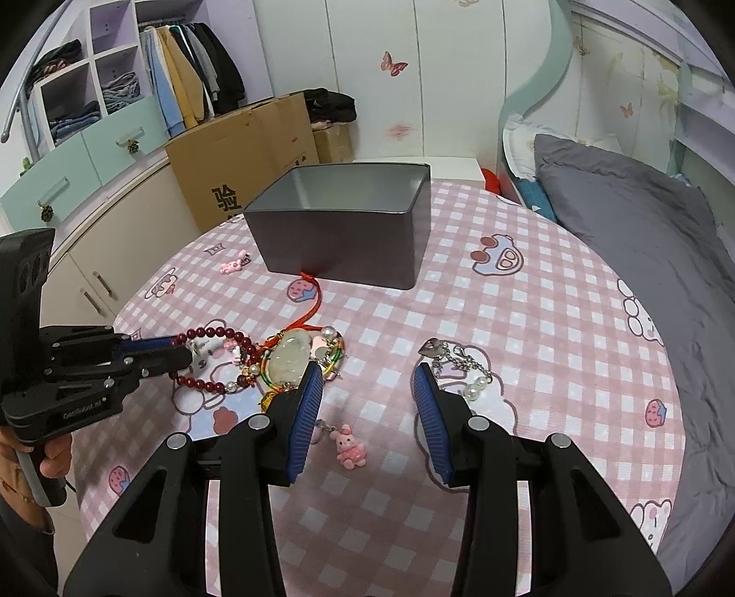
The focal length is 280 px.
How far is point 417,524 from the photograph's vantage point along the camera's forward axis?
0.11m

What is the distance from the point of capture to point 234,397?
17.1 centimetres

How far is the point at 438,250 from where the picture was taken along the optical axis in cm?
24.9

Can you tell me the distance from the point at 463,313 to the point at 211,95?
137.3cm

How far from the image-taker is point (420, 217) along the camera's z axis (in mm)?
206

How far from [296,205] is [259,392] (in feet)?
0.45

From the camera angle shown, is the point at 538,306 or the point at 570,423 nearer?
the point at 570,423

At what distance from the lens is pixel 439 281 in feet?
0.73

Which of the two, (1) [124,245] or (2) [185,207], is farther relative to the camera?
(2) [185,207]

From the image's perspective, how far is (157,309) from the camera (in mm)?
248

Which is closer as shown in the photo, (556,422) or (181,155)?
(556,422)

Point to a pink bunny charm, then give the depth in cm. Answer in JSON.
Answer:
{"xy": [349, 447], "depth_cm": 13.9}

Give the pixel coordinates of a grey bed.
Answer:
(644, 239)

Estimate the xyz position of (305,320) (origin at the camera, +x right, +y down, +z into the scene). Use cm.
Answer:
(-4.6, 1.6, 21.1)

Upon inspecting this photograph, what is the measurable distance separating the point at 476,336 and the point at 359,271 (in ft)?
0.33

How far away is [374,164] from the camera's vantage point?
0.25m

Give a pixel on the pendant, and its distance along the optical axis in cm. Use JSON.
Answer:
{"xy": [288, 358], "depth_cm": 18.2}

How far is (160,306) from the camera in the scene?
25.0 centimetres

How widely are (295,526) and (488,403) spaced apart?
5.06 inches

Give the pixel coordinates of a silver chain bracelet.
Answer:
[457,362]

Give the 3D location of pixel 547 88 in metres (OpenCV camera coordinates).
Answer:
(0.822, -0.957, 0.818)
